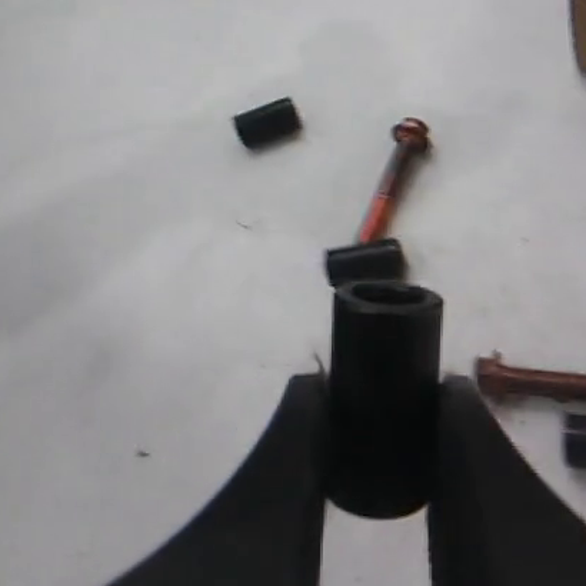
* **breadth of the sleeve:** 16 millimeters.
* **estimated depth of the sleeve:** 100 millimeters.
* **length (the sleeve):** 36 millimeters.
